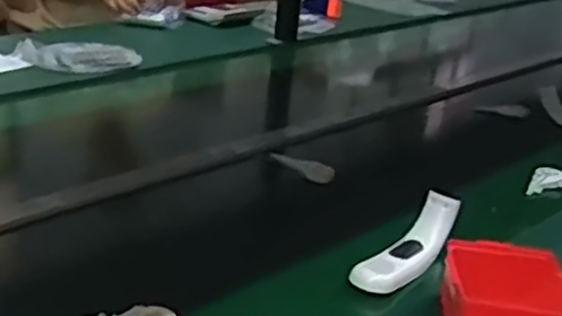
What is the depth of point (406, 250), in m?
0.86
